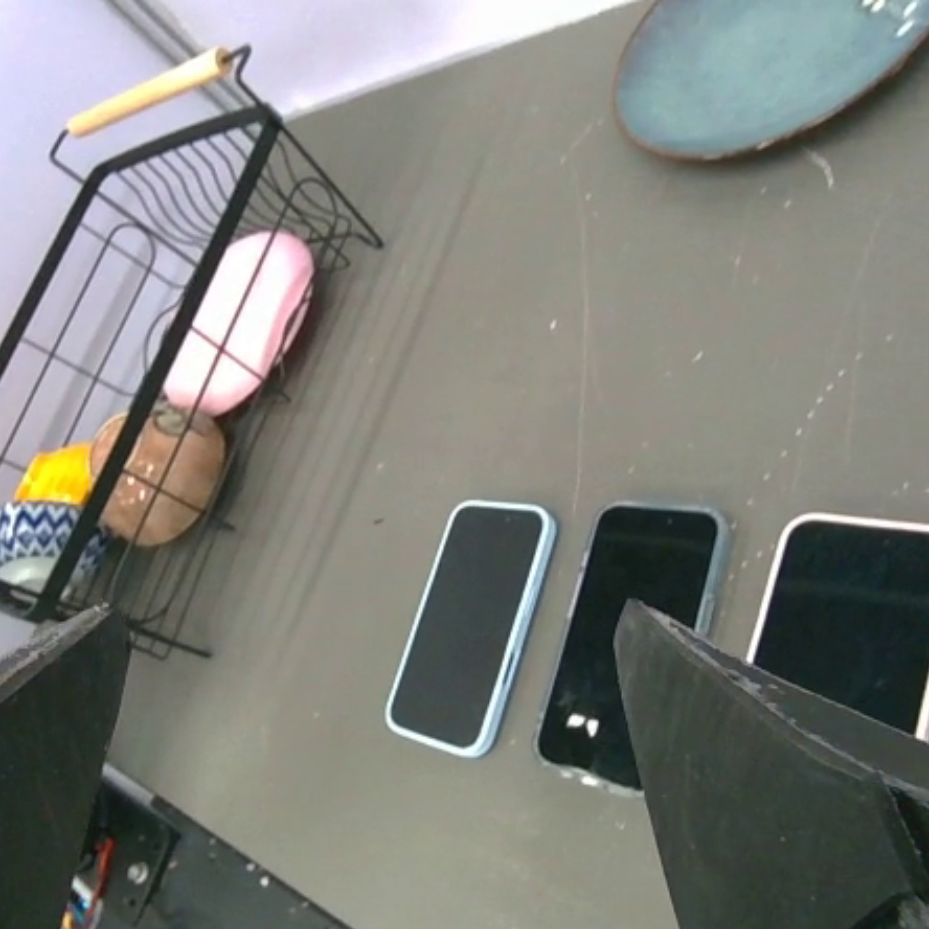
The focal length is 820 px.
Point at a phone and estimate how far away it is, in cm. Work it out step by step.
Position in the image: (469, 626)
Edges: (433, 745), (510, 504)
Span in the image = √((510 - 433)² + (745 - 504)²) = 253 px
True span ≈ 15.1 cm
Distance from the camera = focal length × true span / span in the image = 820 × 15.1 / 253 = 48.9 cm
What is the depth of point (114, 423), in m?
0.698
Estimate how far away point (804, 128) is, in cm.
46.7
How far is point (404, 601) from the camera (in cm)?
54.3
